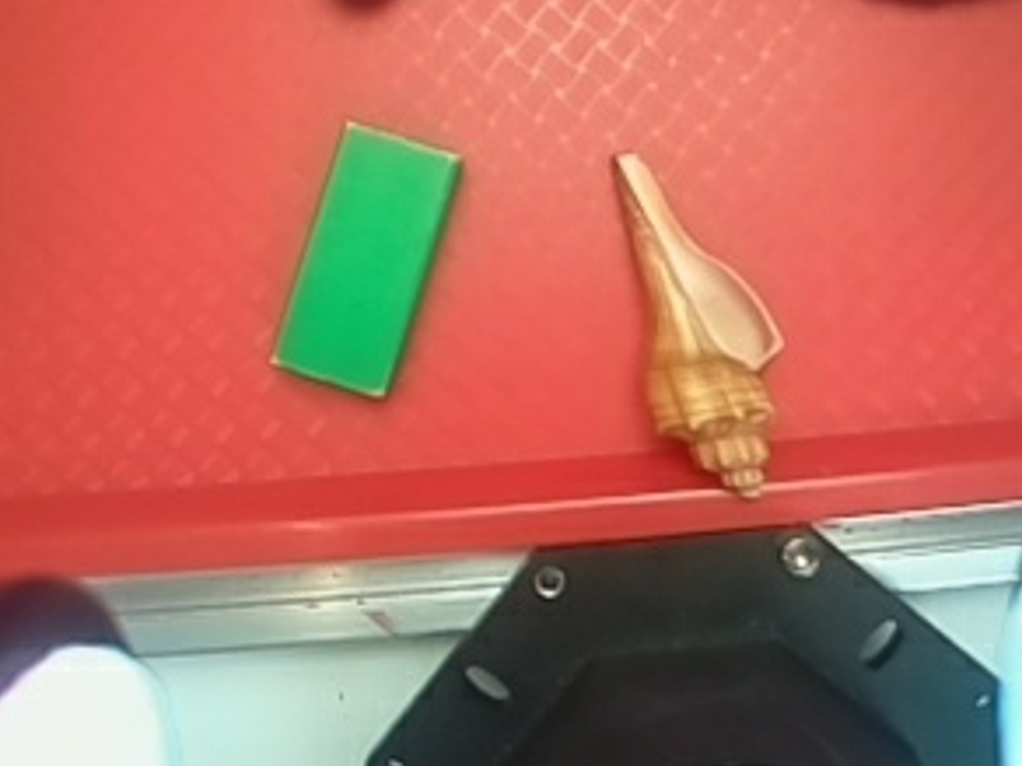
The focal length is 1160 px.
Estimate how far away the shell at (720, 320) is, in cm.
26.4
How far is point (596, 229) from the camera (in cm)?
27.5
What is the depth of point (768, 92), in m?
0.278
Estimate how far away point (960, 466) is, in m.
0.262
